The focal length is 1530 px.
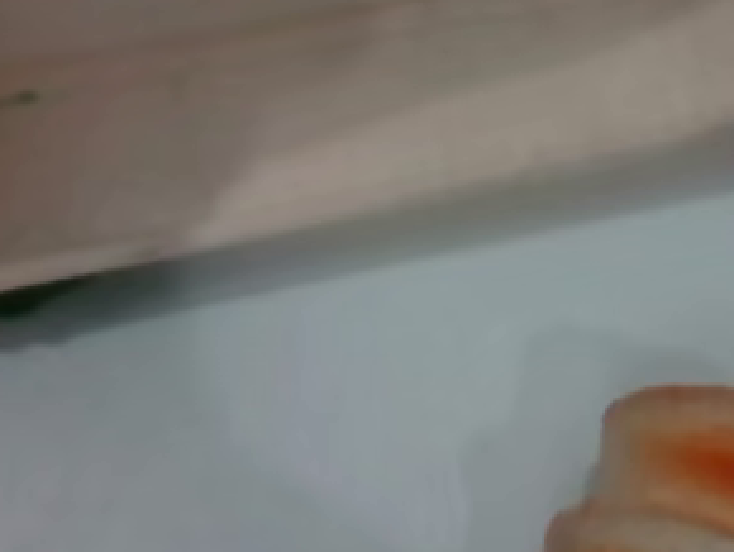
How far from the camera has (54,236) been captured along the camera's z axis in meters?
0.200

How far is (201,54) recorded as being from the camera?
213 millimetres

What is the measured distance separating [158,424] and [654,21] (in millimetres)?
91

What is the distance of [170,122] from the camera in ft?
0.684

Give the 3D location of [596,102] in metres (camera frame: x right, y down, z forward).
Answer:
(0.032, -0.024, 0.214)

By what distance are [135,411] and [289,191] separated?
0.036 meters

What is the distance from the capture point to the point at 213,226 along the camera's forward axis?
0.665ft

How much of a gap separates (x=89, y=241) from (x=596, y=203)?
0.073 m

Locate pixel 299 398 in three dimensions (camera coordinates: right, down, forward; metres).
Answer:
(-0.009, 0.017, 0.209)

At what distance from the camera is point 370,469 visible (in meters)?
0.206

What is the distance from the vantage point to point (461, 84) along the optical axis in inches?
8.43

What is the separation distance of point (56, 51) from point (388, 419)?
68mm

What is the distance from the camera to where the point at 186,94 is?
21.0 cm

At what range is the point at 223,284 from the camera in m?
0.213

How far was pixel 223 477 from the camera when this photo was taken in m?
0.204

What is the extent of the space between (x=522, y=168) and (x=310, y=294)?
34mm

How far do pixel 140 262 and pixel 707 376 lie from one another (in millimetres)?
80

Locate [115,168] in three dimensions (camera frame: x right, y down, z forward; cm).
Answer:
(-3.3, -1.4, 20.5)
